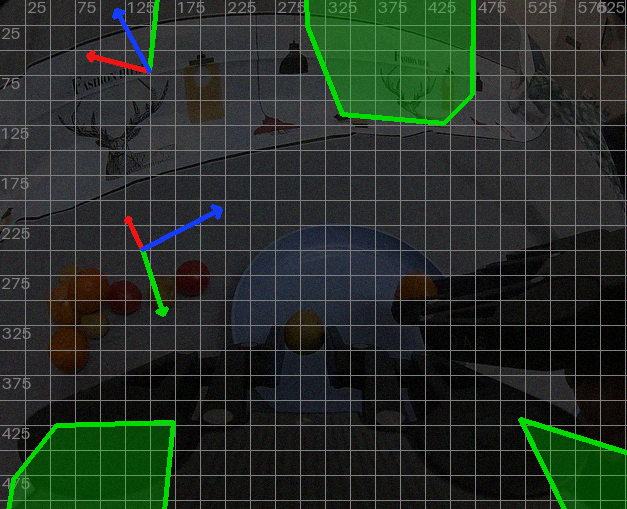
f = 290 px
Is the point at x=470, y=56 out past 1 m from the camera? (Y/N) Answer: N
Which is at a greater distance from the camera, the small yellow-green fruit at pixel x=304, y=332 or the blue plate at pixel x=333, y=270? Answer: The blue plate
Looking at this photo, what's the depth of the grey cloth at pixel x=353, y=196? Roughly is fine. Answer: ~0.36 m
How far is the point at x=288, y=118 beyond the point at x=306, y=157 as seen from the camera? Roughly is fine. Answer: ~0.07 m
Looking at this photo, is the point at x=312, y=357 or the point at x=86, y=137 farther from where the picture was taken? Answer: The point at x=86, y=137
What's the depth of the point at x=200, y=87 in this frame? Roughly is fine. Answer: ~0.40 m
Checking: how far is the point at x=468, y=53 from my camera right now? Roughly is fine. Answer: ~0.58 m
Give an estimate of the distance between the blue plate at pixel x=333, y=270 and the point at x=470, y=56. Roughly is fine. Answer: ~0.83 m
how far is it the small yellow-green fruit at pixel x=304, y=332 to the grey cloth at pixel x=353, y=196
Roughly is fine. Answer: ~0.25 m
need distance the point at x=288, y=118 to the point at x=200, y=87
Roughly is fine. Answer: ~0.16 m
